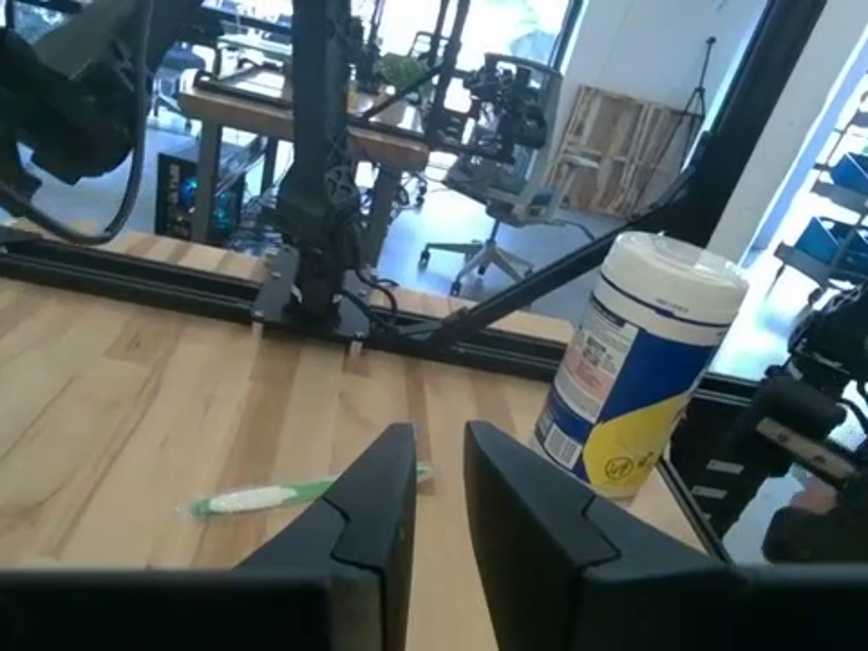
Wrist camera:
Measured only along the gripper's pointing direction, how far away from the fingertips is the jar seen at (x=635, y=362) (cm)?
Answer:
around 32.0 cm
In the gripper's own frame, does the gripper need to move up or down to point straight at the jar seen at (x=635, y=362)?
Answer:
down
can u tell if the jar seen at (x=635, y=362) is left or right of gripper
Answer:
right
